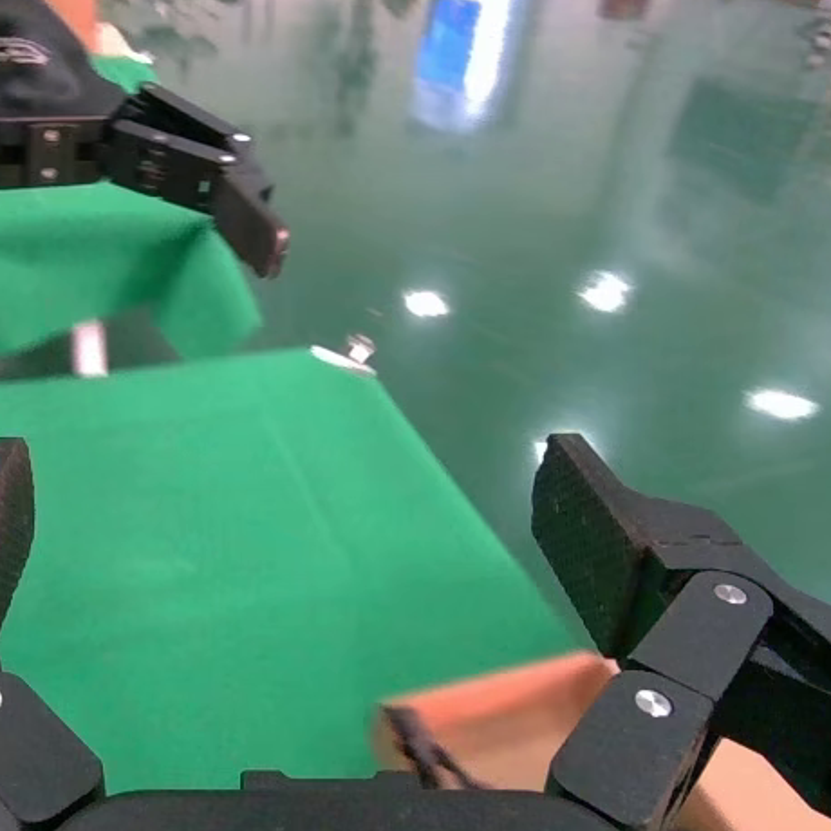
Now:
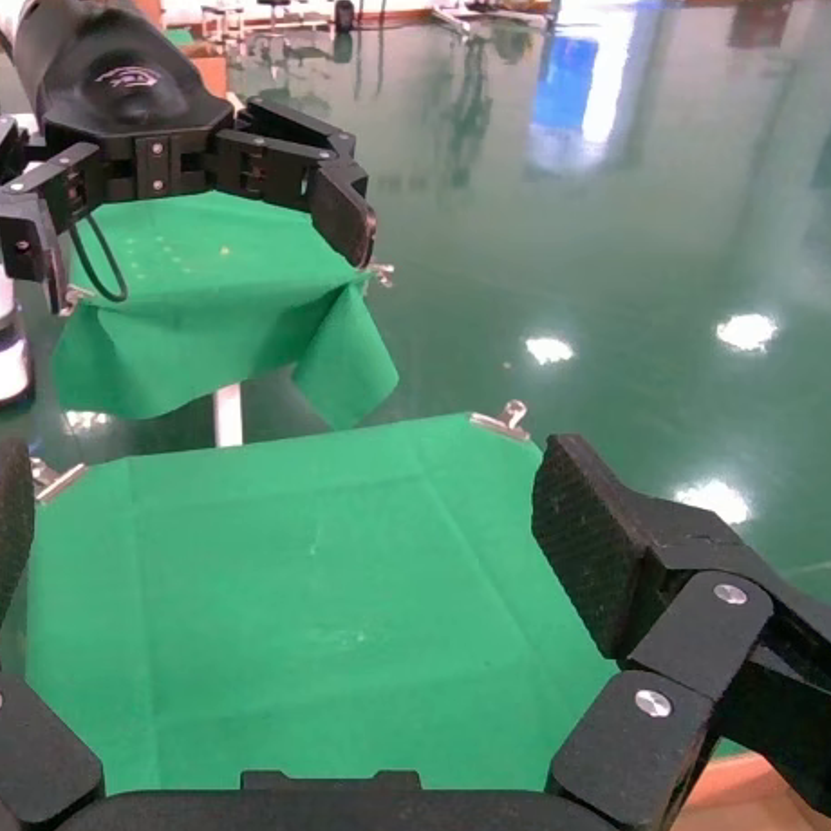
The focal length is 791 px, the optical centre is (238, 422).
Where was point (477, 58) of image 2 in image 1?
[365, 10]
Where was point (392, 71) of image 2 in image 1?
[282, 16]
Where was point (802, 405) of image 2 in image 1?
[644, 357]
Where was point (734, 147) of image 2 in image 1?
[599, 113]
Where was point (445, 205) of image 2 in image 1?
[325, 154]
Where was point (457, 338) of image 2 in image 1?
[330, 286]
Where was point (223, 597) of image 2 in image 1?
[49, 529]
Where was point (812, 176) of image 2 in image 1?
[665, 145]
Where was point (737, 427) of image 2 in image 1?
[585, 377]
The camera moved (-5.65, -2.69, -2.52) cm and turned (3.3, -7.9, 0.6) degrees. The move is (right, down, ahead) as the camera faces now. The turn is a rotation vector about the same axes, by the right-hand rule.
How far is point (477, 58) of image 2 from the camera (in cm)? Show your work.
Same point in image 1: (365, 10)
Lens distortion: small
Corrected for the turn = (365, 10) rotated by (-3.3, 7.9, -0.6) degrees = (471, 53)
Parallax in x = 471 - 477 = -6 px, too small to triangulate
Depth: about 473.5 cm
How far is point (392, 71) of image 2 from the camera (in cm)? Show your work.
Same point in image 1: (282, 16)
Lens distortion: small
Corrected for the turn = (282, 16) rotated by (-3.3, 7.9, -0.6) degrees = (386, 65)
Parallax in x = 386 - 392 = -6 px, too small to triangulate
Depth: about 462.5 cm
